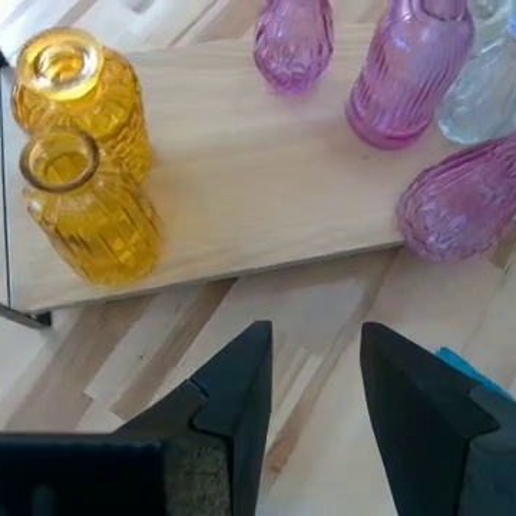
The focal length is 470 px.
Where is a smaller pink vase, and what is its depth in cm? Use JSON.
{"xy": [293, 52], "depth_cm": 31.0}
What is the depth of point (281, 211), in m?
0.335
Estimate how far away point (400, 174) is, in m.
0.351
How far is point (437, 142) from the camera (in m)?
0.363
